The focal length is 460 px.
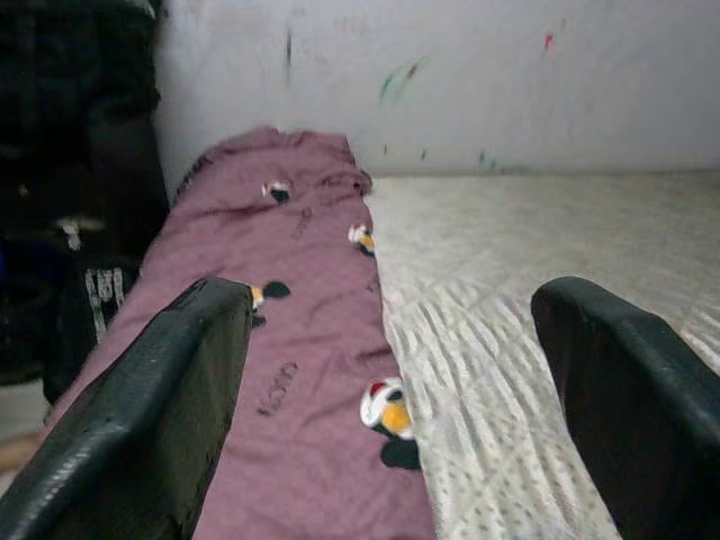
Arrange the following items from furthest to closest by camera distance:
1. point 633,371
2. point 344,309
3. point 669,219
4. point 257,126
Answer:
1. point 257,126
2. point 669,219
3. point 344,309
4. point 633,371

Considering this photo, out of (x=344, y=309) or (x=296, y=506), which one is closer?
(x=296, y=506)

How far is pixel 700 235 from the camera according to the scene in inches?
41.52

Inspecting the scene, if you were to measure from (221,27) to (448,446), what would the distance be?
1157 millimetres

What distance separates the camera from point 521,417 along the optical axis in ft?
1.908

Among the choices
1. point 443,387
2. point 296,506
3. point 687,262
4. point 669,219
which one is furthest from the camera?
point 669,219

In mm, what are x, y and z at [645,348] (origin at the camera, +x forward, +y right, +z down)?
(69, 43, 12)

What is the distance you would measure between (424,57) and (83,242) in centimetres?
99.8

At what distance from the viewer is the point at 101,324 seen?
3.494ft

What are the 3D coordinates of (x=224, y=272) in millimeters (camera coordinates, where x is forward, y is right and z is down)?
(848, -253, 13)

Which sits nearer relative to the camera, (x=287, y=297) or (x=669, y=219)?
(x=287, y=297)

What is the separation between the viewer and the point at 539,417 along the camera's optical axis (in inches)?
22.90

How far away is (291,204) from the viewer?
1.078 meters

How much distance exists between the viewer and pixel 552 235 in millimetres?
1045

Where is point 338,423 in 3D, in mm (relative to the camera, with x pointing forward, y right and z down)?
(543, -27, 188)

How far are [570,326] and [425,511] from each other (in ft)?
1.437

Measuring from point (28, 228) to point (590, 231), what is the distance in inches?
50.41

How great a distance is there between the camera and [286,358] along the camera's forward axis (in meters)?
0.649

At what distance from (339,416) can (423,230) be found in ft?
1.968

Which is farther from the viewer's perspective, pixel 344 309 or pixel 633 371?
pixel 344 309

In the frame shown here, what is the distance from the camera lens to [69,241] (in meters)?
1.054

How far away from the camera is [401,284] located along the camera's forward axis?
0.855 metres

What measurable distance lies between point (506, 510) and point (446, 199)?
88.1cm
